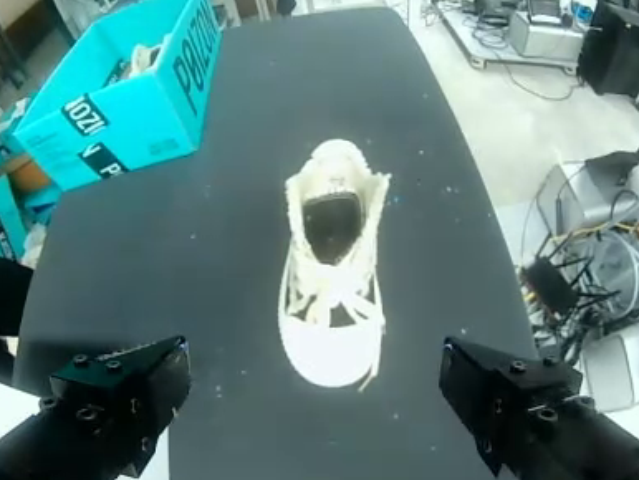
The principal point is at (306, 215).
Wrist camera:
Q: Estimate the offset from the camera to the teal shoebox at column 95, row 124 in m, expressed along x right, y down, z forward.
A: -0.319, -0.143, 0.408
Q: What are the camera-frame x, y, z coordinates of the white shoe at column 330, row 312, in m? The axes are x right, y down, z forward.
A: 0.009, 0.072, 0.285
